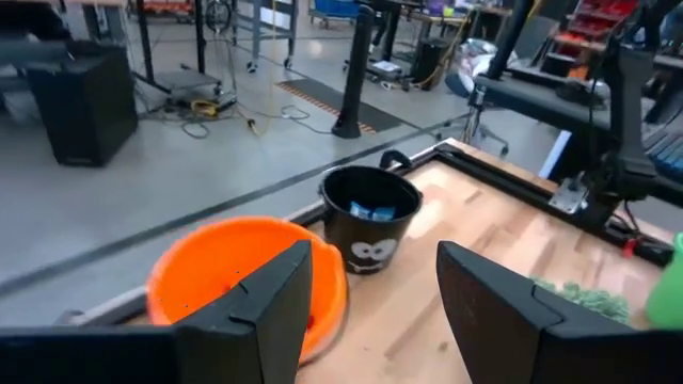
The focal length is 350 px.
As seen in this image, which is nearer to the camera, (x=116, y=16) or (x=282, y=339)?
(x=282, y=339)

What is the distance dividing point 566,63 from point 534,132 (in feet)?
9.05

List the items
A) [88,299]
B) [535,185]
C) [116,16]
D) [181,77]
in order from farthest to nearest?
[181,77], [116,16], [88,299], [535,185]

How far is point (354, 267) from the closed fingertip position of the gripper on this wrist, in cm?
39.9

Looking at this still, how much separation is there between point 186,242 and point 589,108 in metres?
1.15

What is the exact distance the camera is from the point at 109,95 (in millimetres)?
2007

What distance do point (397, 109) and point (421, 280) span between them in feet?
11.23

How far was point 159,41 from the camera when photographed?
3.99 m

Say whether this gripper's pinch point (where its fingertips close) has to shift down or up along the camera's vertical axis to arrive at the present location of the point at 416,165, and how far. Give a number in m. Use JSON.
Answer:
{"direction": "up", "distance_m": 0.090}

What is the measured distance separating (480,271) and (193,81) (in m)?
3.43

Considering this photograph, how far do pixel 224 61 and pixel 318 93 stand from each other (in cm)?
107.5

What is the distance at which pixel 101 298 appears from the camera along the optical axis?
133.4 cm

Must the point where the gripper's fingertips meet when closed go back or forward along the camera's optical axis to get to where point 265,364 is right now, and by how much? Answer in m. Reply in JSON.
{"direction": "back", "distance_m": 0.048}

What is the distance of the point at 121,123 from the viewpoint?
220.3 cm

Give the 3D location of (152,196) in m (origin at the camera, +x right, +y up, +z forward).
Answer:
(-1.059, -0.008, 1.891)

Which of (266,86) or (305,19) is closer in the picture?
(266,86)

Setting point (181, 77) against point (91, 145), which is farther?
point (181, 77)

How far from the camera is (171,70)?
128.61 inches

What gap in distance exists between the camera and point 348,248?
477mm

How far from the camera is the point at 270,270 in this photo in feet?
0.27

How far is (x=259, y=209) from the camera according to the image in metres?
1.94

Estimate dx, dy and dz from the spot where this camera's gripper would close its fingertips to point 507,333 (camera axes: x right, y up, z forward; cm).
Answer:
(2.3, -0.9, -4.1)

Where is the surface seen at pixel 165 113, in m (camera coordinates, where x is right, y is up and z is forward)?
(-1.441, 0.660, 2.771)

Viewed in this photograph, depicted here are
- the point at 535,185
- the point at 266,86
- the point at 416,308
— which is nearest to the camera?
the point at 416,308

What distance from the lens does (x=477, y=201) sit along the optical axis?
0.75 meters

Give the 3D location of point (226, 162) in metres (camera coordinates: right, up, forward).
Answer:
(-0.787, 0.218, 2.305)

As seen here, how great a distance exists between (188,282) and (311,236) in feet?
0.42
